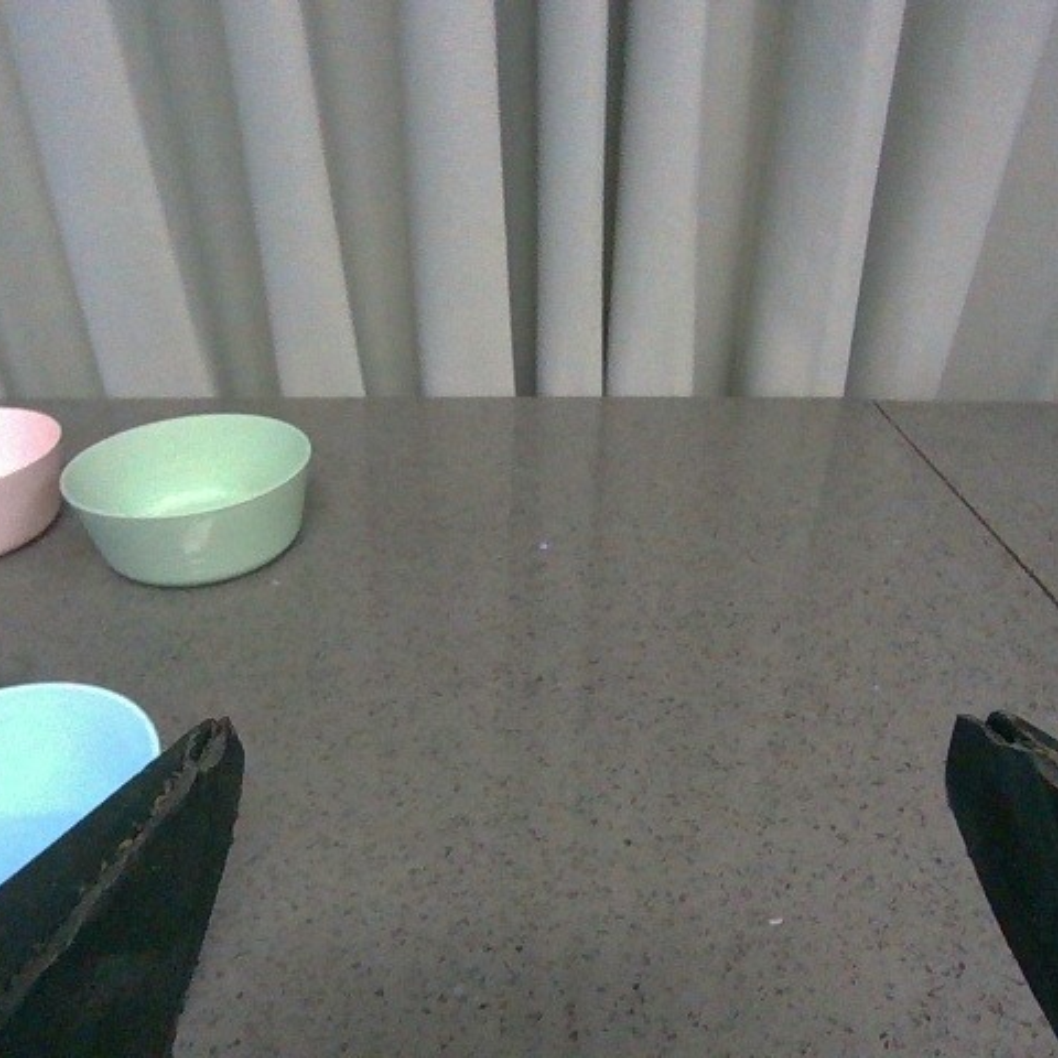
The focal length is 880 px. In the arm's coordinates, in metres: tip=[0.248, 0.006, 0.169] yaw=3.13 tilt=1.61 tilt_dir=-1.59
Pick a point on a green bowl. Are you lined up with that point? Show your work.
Green bowl: pixel (148, 494)
Where the gripper would land, going straight down: below the picture
Error right in the picture ≈ -0.200 m
Error up in the picture ≈ 0.352 m
Picture right, in the arm's axes = (cos(yaw), sin(yaw)) = (cos(3.13), sin(3.13)) = (-1.000, 0.012)
Picture up, in the arm's axes = (-sin(yaw), cos(yaw)) = (-0.012, -1.000)
Move = error right · picture right + error up · picture up = -0.200 · (-1.000, 0.012) + 0.352 · (-0.012, -1.000) = (0.196, -0.354) m
Target = tip + move = (0.248, 0.006) + (0.196, -0.354) = (0.444, -0.348) m
Distance to move = √(0.196² + (-0.354)²) = 0.405 m
Lined up (within 0.02 m)? 0.405 ≥ 0.02, so no
